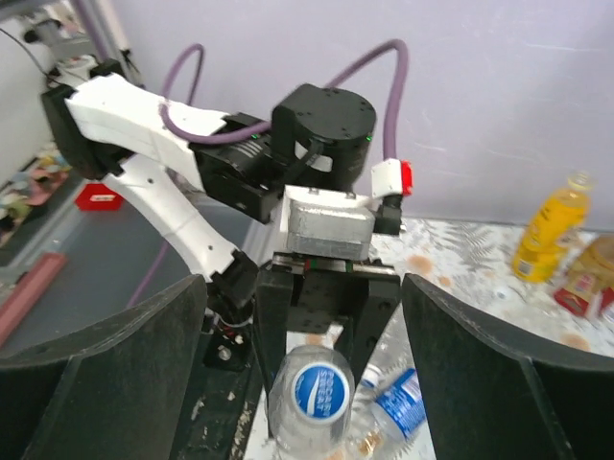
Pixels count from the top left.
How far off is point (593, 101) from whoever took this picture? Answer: Approx. 58.8 centimeters
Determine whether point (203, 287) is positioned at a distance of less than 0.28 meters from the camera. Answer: Yes
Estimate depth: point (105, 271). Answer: Approx. 76.0 centimeters
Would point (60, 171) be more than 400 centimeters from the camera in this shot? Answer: No
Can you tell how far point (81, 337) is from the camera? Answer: Approx. 8.5 centimeters
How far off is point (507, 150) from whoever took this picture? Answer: Approx. 68.0 centimeters
